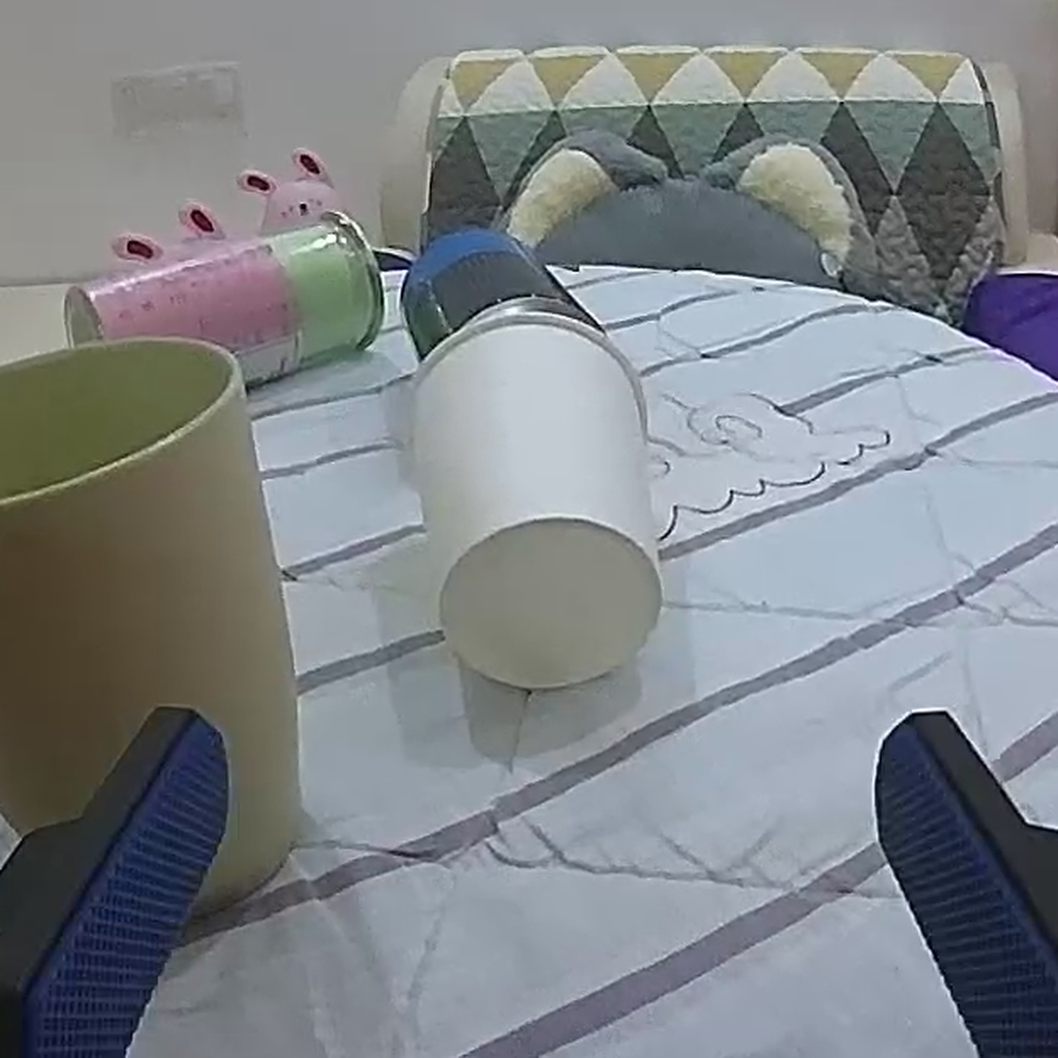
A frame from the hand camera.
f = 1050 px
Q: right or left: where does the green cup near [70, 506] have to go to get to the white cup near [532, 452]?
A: right
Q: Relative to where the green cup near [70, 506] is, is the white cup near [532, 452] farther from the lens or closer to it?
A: farther
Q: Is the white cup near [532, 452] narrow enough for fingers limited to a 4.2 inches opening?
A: yes
